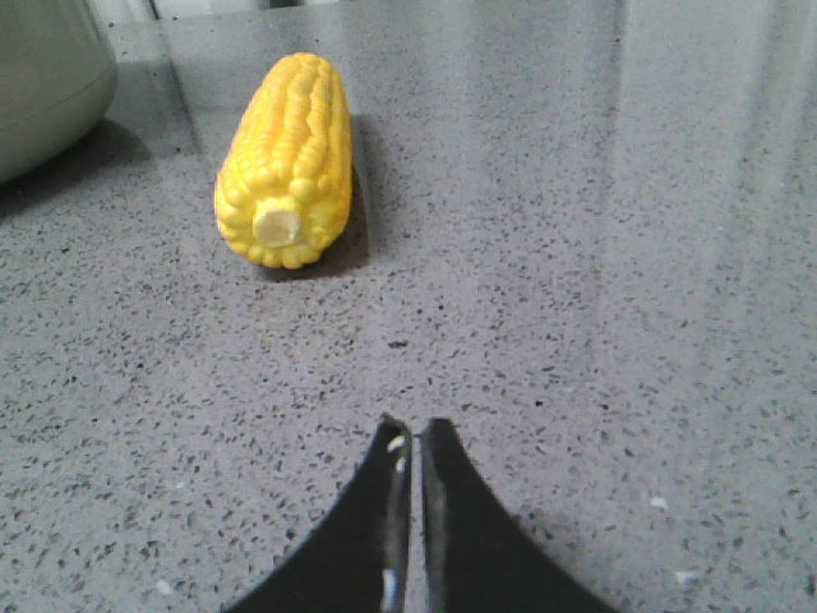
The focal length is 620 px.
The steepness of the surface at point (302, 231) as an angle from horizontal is 85 degrees.
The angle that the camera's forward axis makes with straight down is 52 degrees.
